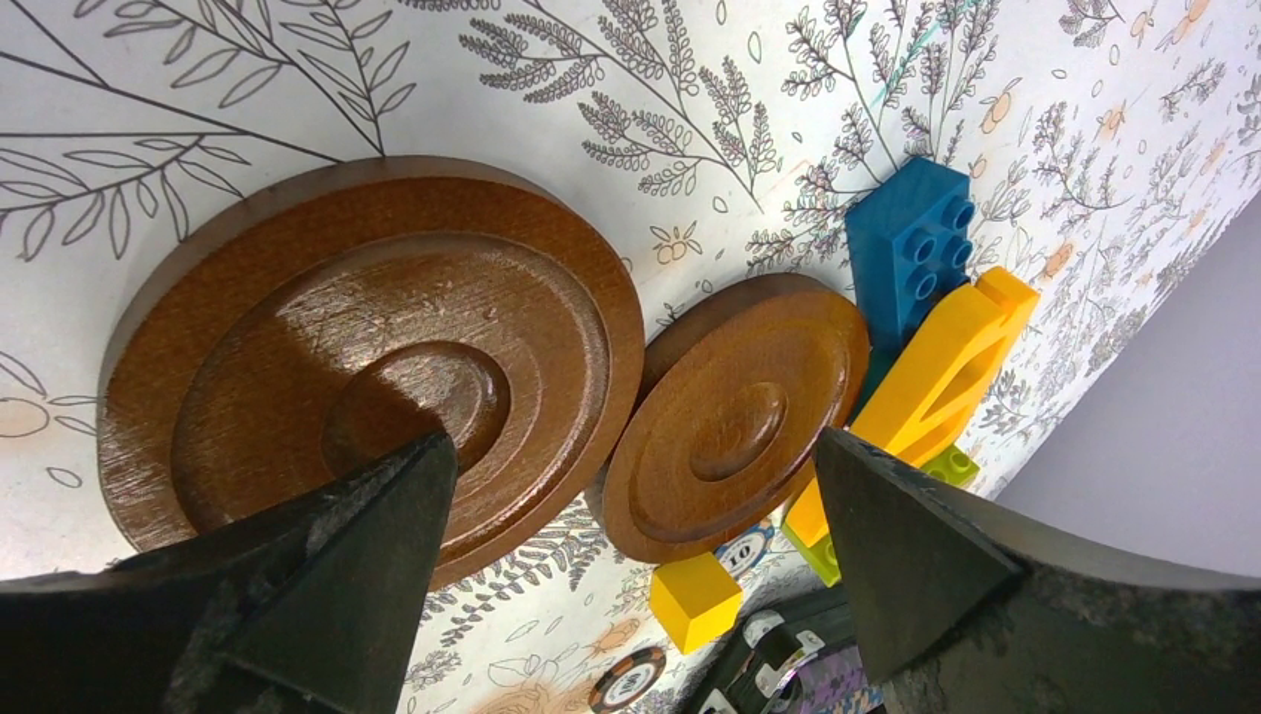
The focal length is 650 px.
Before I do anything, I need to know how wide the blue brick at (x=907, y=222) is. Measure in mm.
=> 35
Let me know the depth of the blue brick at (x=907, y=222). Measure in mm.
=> 183
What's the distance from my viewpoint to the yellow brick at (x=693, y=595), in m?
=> 0.240
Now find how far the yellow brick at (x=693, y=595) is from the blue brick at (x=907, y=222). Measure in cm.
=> 15.0
